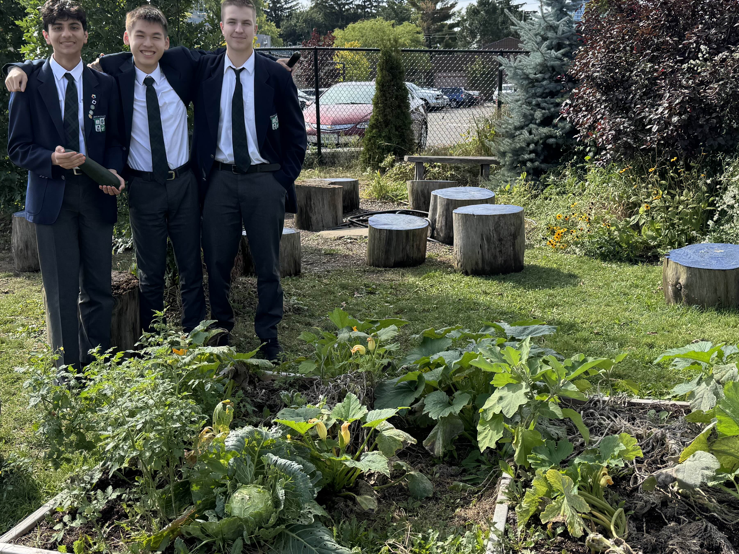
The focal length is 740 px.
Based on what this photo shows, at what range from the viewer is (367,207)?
10.4 m

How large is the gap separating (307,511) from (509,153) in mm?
8196

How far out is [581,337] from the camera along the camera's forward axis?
517 cm

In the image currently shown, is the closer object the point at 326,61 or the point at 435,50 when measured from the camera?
the point at 435,50

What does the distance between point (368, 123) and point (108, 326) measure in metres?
8.40

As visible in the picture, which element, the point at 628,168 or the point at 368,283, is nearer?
the point at 368,283

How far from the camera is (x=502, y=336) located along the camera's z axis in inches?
158

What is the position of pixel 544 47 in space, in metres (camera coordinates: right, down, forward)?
(2.40, -3.16, 10.15)

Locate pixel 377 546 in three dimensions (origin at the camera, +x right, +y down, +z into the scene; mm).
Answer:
(33, 1084, 2988)

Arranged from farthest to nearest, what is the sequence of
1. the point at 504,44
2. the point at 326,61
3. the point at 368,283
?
the point at 504,44, the point at 326,61, the point at 368,283

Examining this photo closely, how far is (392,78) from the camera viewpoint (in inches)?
465

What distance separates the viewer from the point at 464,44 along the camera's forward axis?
59.8m

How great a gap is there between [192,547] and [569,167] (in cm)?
810

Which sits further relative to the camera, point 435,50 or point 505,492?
point 435,50

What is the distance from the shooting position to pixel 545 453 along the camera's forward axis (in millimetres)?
3125

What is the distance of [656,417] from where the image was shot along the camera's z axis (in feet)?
11.8

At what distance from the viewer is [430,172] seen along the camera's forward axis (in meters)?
11.0

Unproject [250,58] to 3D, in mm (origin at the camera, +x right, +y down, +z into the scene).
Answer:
(-709, -1302, 4374)

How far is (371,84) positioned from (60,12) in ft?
42.3

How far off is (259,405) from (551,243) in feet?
15.8

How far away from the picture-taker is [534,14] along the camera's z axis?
411 inches

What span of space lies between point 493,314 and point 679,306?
1.44 metres

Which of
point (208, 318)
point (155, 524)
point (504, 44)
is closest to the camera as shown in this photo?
point (155, 524)
